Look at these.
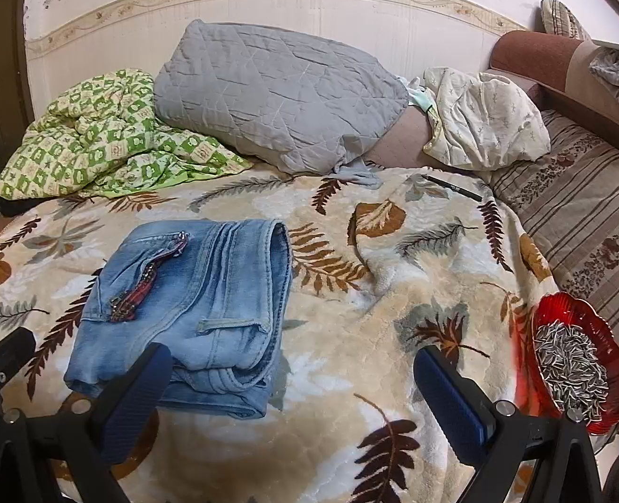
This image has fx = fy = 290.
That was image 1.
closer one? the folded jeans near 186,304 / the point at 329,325 The folded jeans near 186,304
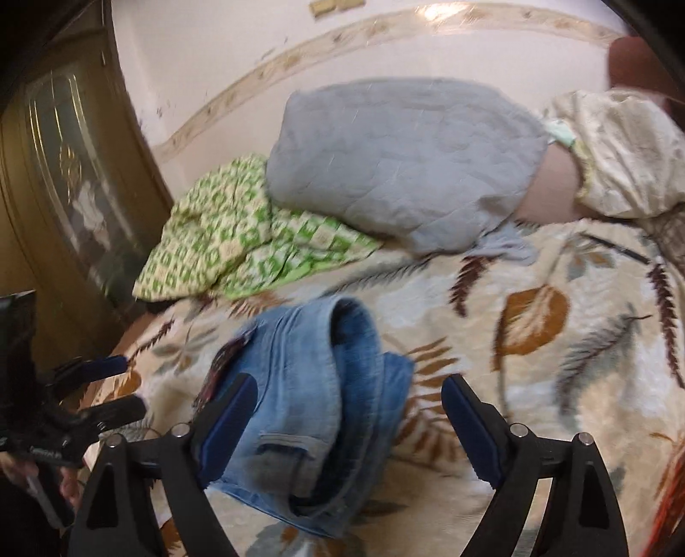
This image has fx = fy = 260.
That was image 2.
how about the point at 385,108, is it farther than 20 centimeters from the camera Yes
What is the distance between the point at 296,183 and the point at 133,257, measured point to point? 92.6 centimeters
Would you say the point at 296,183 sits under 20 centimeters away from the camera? No
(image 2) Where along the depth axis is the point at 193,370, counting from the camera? 36.7 centimeters
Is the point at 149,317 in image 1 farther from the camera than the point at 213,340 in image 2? No
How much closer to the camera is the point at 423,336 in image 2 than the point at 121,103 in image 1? 24.9 centimeters
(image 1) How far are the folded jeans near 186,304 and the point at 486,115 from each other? 78.2 centimeters
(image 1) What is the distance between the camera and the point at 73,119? 54.0 centimeters
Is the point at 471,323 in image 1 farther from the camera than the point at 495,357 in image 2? Yes
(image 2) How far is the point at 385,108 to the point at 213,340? 54.1 centimeters
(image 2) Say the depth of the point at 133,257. 87.6 centimeters
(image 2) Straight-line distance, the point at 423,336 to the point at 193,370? 35.4 centimeters
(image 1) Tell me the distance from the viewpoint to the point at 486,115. 59.2 centimeters
